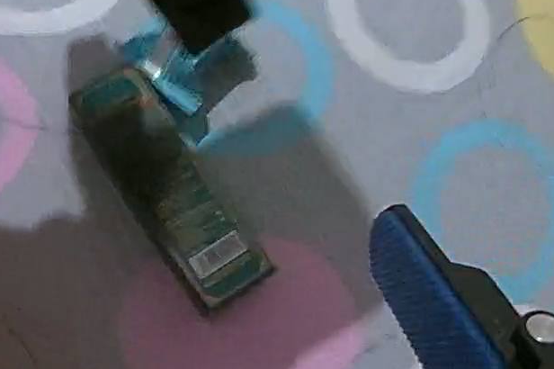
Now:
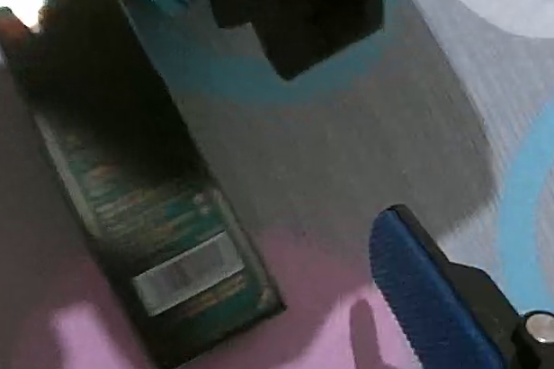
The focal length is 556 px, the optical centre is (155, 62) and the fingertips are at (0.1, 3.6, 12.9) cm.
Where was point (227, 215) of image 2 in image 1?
[234, 219]
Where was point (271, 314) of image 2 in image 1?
[268, 274]
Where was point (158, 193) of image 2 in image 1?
[193, 210]
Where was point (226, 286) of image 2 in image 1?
[239, 260]
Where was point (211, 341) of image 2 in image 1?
[234, 293]
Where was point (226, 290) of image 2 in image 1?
[239, 262]
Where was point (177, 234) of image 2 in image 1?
[207, 232]
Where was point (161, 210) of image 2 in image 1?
[197, 220]
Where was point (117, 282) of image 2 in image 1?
[177, 263]
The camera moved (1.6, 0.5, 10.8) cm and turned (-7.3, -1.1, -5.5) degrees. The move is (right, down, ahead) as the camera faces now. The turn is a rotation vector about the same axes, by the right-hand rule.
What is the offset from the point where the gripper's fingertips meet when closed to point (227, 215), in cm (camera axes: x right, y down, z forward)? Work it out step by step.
Match in image 1: (234, 219)
Lens distortion: too large to triangulate
Estimated depth ≈ 12.9 cm
Right of the camera ≈ 1.7 cm
Down from the camera ≈ 3.7 cm
Offset = (right, down, depth) − fingertips = (1.7, 3.7, 12.9) − (0.1, 3.6, 12.9) = (1.6, 0.1, 0.0) cm
Between the fingers? yes
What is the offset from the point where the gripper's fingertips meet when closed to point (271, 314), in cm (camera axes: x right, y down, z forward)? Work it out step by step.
Match in image 1: (268, 274)
Lens distortion: large, but it has little effect on this depth
Without the rotation = (268, 274) rotated by (7.3, 1.1, 5.5) degrees = (258, 207)
Parallax in y = 207 − 314 = -107 px
Pixels from centre = 207 − 62 = 145 px
Depth = (focal length × move down − pixels from centre × move ahead) ÷ parallax = (556 × 0.5 − 145 × 10.8) ÷ (-107) = (278 − 1566) ÷ (-107) = -1288 ÷ (-107) = 12.0 cm
Right of the camera ≈ 2.8 cm
Down from the camera ≈ 6.0 cm
Offset = (right, down, depth) − fingertips = (2.8, 6.0, 12.0) − (0.1, 3.6, 12.9) = (2.7, 2.4, -0.9) cm
Between the fingers? no
